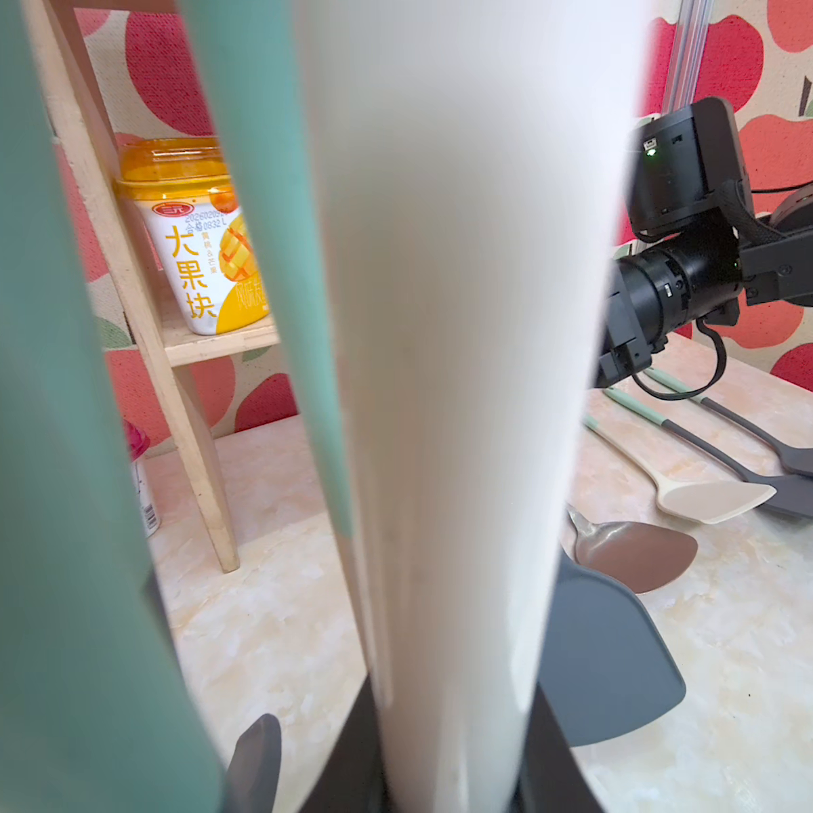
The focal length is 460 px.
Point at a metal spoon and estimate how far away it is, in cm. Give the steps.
Location: (641, 554)
Opposite edges: (575, 542), (686, 569)
Size in pixels = √((686 - 575)² + (569 - 542)²) = 114 px
Actual size ≈ 9.7 cm
Distance from the camera = focal length × actual size / size in pixels = 460 × 9.7 / 114 = 39.1 cm
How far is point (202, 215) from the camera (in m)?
0.286
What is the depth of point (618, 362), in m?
0.256
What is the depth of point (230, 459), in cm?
55.3
